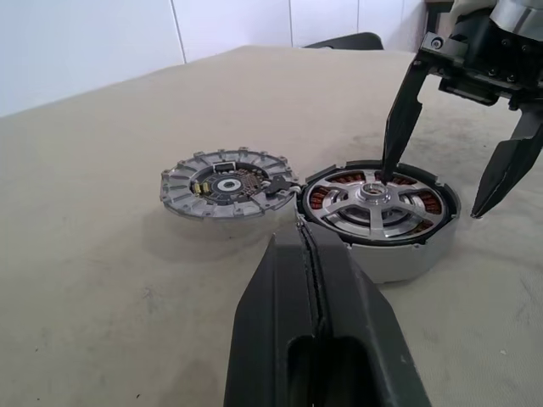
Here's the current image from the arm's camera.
Operator: Order the spot at pixel x=407, y=214 and the spot at pixel x=411, y=172 by distance to the camera: which is closest?
1) the spot at pixel x=411, y=172
2) the spot at pixel x=407, y=214
Robot: 2) the spot at pixel x=407, y=214
Operator: Estimate the camera's range to the spot at pixel x=485, y=390.
1) 13.1 cm
2) 22.4 cm
Robot: 1) 13.1 cm
Operator: Measure how far the spot at pixel x=154, y=72 and the spot at pixel x=407, y=214 are from each other.
1) 317.8 cm
2) 146.3 cm
3) 67.4 cm
4) 690.3 cm
Robot: 3) 67.4 cm
Operator: Judge whether the spot at pixel x=206, y=217 lies more than 10 cm away from the camera.
1) Yes
2) No
Robot: 1) Yes
Operator: The spot at pixel x=417, y=62 closer than 10 cm to the lens?
1) Yes
2) No
Robot: 2) No
